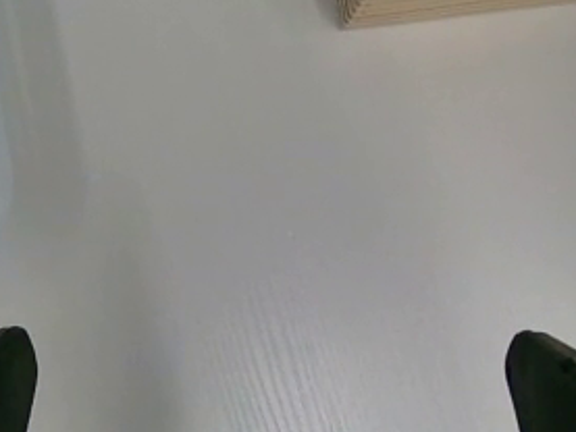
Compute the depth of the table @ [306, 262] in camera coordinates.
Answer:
About 37.0 cm.
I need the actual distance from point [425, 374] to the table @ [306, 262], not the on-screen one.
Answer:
About 7.5 cm.
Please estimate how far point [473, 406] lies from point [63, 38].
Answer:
About 25.2 cm.
